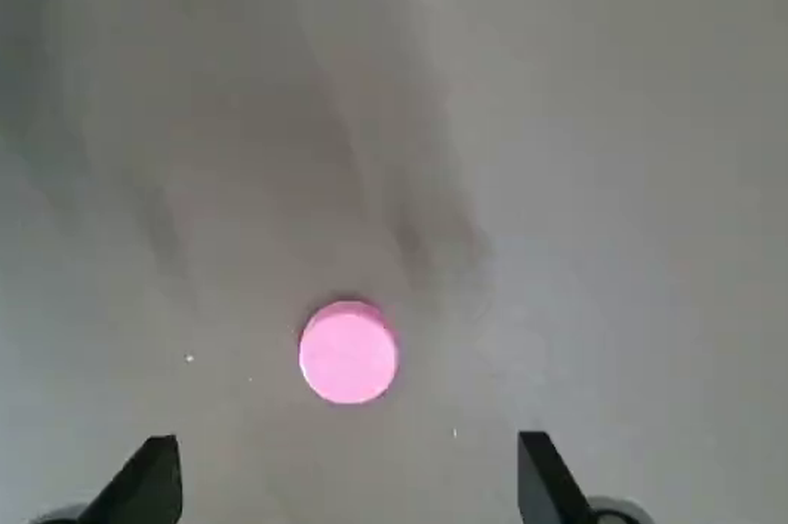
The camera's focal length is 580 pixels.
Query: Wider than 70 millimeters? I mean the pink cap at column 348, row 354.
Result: nope
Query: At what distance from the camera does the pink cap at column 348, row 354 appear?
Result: Somewhere near 224 millimeters.
